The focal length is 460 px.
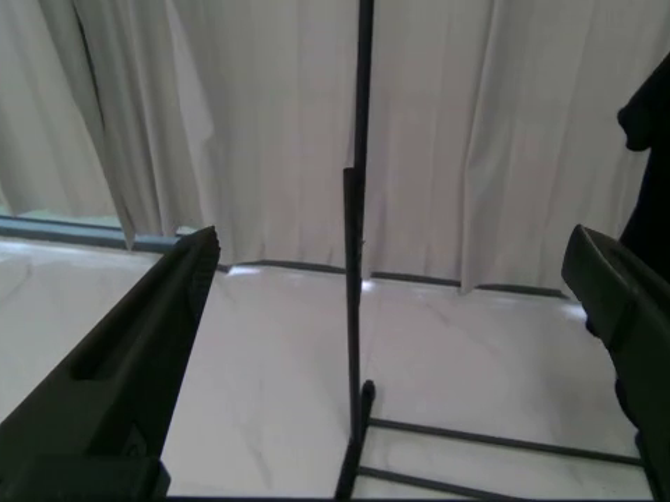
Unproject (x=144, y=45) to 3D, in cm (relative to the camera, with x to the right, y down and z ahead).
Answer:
(-60.2, -65.4, 146.4)

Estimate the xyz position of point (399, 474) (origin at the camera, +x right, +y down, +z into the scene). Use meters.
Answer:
(0.158, 0.540, 1.080)

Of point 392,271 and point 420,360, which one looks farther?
point 392,271

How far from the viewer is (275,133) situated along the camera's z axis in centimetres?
157.8

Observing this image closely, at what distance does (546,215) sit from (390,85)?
0.699m

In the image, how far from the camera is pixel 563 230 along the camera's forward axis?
1551mm

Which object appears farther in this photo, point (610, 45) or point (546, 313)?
point (546, 313)

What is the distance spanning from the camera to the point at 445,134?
147.7 centimetres

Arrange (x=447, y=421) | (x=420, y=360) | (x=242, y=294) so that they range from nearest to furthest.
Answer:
(x=447, y=421) < (x=420, y=360) < (x=242, y=294)

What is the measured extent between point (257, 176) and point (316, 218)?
10.32 inches

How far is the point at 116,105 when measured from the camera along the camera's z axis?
159.6cm

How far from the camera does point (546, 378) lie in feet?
4.359

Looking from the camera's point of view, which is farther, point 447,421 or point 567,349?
point 567,349

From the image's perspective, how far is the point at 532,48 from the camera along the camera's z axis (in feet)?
4.237

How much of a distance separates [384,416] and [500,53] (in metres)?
1.101

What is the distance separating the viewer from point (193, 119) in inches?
59.51

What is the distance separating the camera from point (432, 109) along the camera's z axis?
4.738 ft

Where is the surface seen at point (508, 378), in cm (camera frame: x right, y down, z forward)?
(52.3, 38.4, 133.3)

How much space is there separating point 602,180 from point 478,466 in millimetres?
990

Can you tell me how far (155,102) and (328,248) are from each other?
2.593 ft

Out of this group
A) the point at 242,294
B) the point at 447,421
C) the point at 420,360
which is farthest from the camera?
the point at 242,294

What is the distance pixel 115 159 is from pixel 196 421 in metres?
1.019

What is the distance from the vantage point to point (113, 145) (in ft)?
5.473
